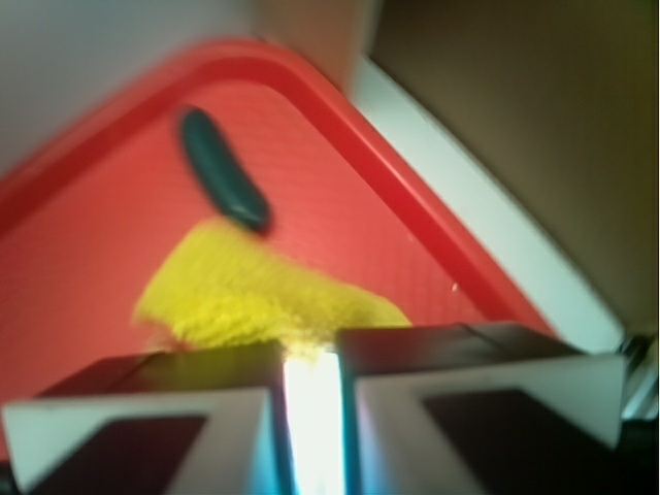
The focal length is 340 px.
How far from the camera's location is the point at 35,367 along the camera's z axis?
0.16 meters

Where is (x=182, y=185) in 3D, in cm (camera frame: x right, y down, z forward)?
(-7.1, -3.6, 18.1)

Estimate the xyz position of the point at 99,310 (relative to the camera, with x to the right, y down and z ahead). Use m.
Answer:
(-0.107, 0.029, 0.165)

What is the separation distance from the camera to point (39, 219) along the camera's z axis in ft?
0.57

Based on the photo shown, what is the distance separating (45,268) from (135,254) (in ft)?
0.16

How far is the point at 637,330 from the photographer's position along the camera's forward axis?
7.16 inches

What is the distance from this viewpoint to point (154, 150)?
0.604ft

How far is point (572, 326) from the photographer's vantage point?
18.2 cm

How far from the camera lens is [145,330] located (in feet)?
0.54

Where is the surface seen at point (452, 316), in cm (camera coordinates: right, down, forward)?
(7.3, 3.4, 17.7)

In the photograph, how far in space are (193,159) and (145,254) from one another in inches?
2.17

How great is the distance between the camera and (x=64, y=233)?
0.561ft

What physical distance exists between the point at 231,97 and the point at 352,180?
88mm

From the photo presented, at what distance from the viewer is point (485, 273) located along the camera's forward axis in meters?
0.17

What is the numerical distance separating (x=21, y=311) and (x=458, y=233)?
228 millimetres

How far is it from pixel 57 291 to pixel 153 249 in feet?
0.17

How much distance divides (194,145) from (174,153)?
1.5 centimetres

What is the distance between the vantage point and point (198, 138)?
0.18 m
